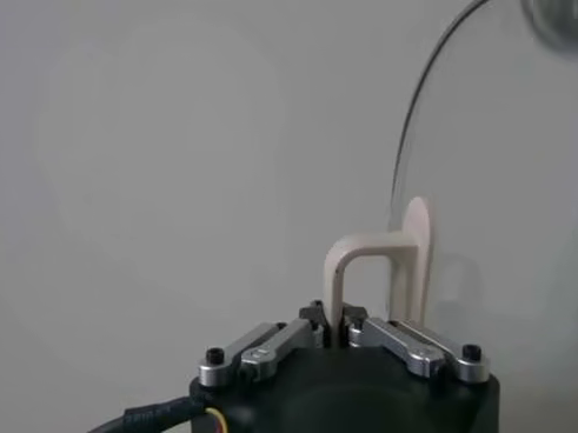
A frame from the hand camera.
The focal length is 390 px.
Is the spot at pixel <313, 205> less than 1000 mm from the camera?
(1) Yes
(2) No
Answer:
1
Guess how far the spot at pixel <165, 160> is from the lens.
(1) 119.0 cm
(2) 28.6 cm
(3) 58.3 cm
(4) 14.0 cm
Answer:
3
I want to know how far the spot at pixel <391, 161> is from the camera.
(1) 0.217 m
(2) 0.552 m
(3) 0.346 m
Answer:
2
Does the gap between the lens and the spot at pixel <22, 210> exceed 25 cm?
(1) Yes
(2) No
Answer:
1
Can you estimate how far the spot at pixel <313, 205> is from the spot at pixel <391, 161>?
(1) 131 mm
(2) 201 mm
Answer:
1
